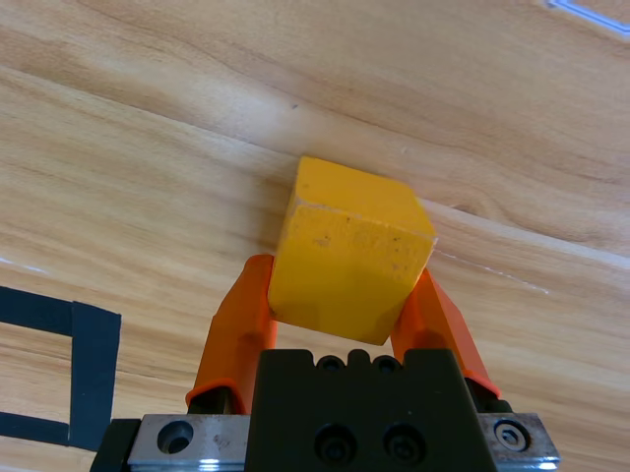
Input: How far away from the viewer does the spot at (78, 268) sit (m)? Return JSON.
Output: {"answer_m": 0.152}
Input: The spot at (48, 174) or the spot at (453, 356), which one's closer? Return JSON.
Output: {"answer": "spot at (453, 356)"}
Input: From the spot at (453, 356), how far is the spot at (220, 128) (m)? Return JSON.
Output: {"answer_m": 0.096}
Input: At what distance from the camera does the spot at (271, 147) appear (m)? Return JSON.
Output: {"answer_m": 0.128}
